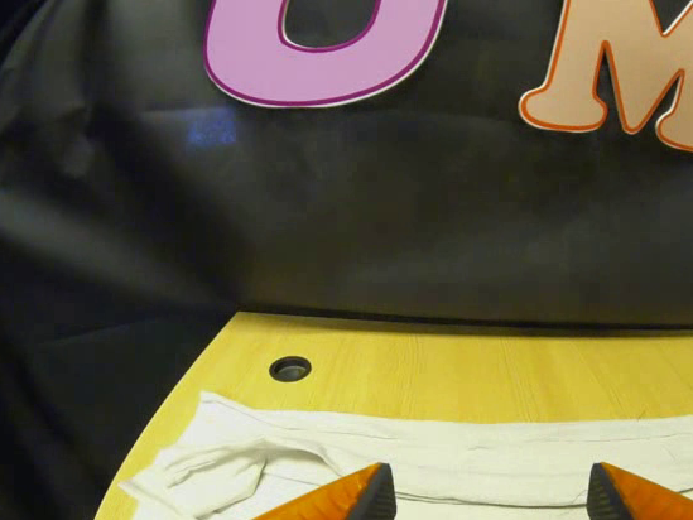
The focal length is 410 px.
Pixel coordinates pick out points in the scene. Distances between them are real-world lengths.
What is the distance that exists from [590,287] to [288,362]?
16.73 inches

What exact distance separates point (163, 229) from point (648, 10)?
0.69 m

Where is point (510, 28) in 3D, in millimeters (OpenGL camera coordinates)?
(142, 287, -342)

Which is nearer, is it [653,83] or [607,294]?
[653,83]

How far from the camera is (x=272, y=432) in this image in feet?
1.29

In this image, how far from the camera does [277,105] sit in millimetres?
424

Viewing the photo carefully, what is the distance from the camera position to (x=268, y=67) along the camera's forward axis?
0.40 m

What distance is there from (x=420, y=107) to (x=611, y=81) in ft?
0.73

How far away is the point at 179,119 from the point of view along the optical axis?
17.81 inches

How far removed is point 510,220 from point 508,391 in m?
0.24

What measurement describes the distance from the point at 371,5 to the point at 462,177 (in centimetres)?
24.9

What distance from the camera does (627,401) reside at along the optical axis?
360 mm

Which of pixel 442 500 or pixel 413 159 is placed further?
pixel 413 159

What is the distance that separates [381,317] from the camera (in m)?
0.58

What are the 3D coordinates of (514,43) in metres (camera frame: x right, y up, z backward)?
(0.150, 0.270, -0.350)

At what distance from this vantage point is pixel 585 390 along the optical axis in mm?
400

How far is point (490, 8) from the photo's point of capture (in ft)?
1.10

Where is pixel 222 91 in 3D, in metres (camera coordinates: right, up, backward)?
(-0.164, 0.220, -0.428)

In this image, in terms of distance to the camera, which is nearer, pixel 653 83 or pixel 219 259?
pixel 653 83

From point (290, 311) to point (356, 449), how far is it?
28.9cm

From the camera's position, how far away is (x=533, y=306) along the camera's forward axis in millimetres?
499

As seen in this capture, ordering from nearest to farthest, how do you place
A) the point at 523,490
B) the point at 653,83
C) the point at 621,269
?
1. the point at 523,490
2. the point at 653,83
3. the point at 621,269

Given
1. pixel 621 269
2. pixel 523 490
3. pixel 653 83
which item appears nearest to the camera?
pixel 523 490
